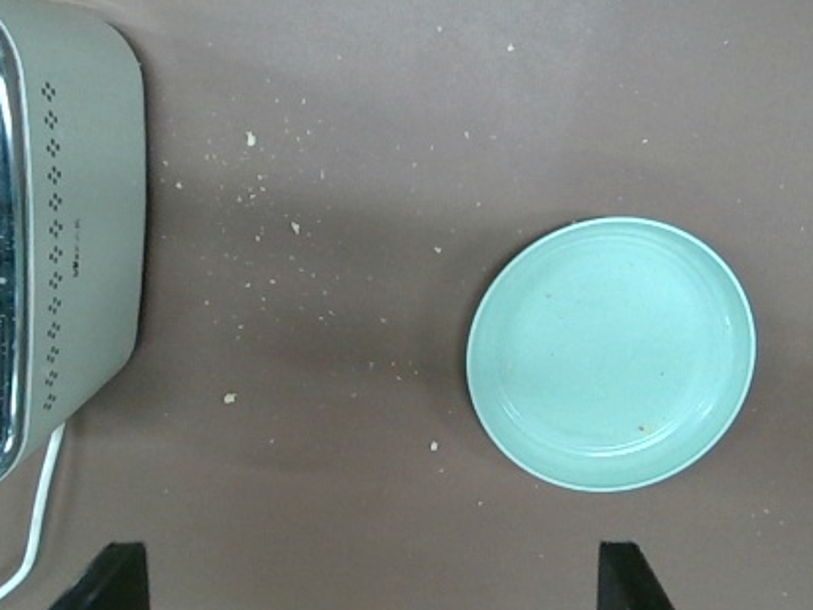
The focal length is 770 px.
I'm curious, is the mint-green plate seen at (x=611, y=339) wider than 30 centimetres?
nope
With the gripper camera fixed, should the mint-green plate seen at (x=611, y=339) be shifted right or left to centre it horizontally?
left
